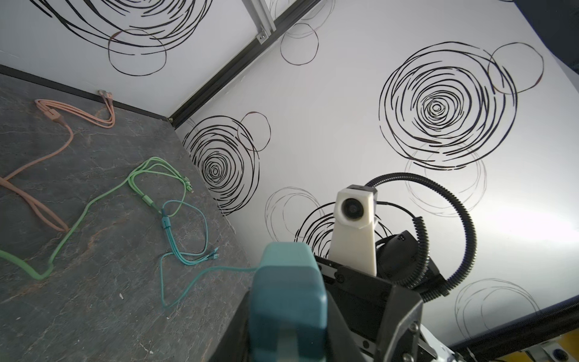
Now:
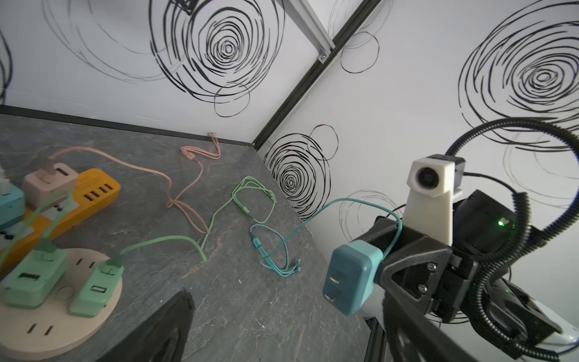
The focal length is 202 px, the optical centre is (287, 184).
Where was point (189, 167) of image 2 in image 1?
[50, 131]
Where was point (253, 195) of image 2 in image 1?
[160, 182]
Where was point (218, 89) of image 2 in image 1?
[115, 31]
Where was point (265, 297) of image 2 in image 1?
[160, 312]
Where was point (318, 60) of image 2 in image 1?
[257, 39]
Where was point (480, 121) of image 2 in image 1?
[392, 137]
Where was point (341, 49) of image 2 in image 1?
[282, 35]
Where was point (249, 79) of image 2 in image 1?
[167, 33]
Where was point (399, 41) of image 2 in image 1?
[337, 44]
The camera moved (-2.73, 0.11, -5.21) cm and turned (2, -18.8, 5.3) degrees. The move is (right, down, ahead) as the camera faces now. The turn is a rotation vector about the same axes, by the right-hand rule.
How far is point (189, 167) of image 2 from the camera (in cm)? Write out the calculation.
Same point in image 1: (50, 131)
Lens distortion: small
Without the rotation = (50, 131) rotated by (-2, 18.8, -5.3) degrees = (165, 165)
Disparity in x = 165 − 189 = -24 px
Pixels from centre = 165 − 287 = -122 px
Depth = (focal length × move right − pixels from centre × move ahead) / disparity = (202 × (-2.73) − (-122) × (-5.21)) / (-24) = (-551.46 − 635.62) / (-24) = -1187.08 / (-24) = 49.5 cm
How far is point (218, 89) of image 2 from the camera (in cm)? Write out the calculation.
Same point in image 1: (115, 31)
Lens distortion: small, but non-square pixels can throw off triangulation
Depth ≈ 56.1 cm
